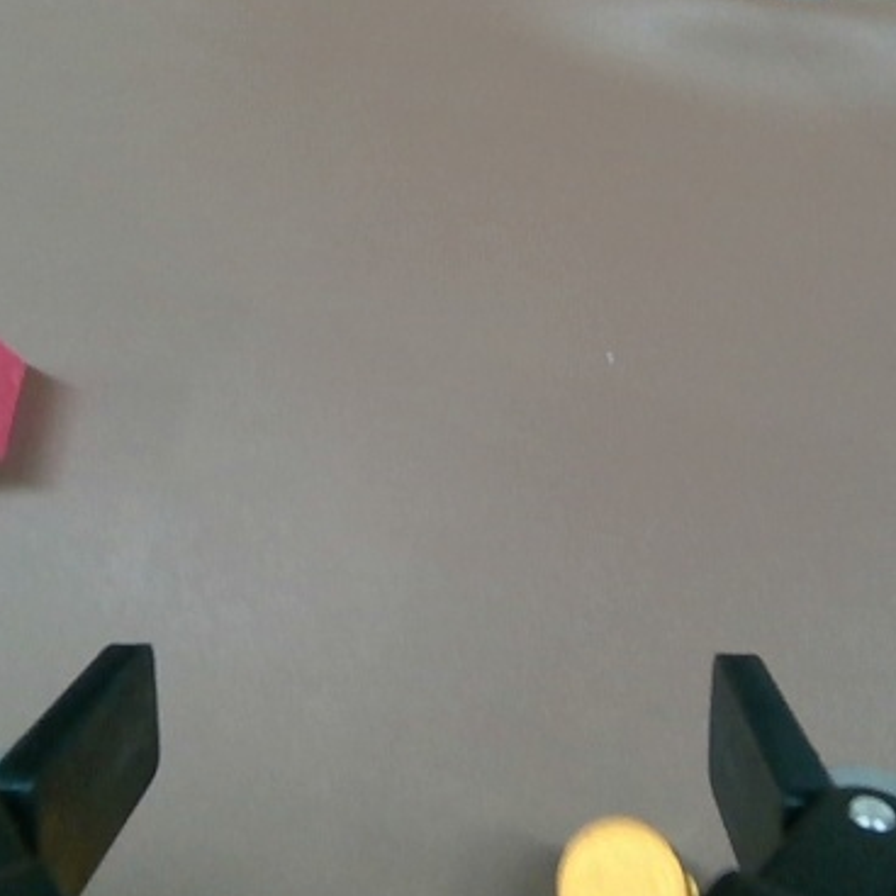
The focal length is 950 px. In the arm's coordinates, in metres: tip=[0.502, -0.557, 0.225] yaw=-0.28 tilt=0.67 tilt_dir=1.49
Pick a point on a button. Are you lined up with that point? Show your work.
Button: pixel (622, 877)
Spot straight below the gripper: (571, 829)
Error right in the picture ≈ 0.022 m
Error up in the picture ≈ -0.021 m
Picture right, in the arm's axes = (cos(yaw), sin(yaw)) = (cos(-0.28), sin(-0.28)) = (0.961, -0.276)
Picture up, in the arm's axes = (-sin(yaw), cos(yaw)) = (0.276, 0.961)
Move = error right × picture right + error up × picture up = 0.022 × (0.961, -0.276) + (-0.021) × (0.276, 0.961) = (0.015, -0.026) m
New position = tip + move = (0.502, -0.557) + (0.015, -0.026) = (0.517, -0.583) m
Distance to move = √(0.015² + (-0.026)²) = 0.030 m
Lined up (within 0.02 m)? 0.030 ≥ 0.02, so no
